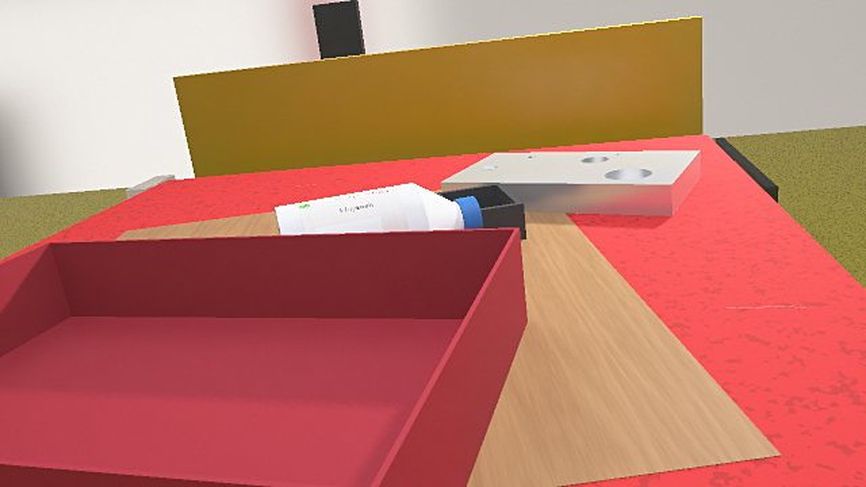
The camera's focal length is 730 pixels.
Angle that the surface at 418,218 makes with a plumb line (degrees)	28°
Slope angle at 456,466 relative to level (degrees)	90°
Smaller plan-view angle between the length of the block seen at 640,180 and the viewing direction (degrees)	59°
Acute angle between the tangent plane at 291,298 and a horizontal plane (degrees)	90°
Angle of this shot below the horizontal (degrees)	18°
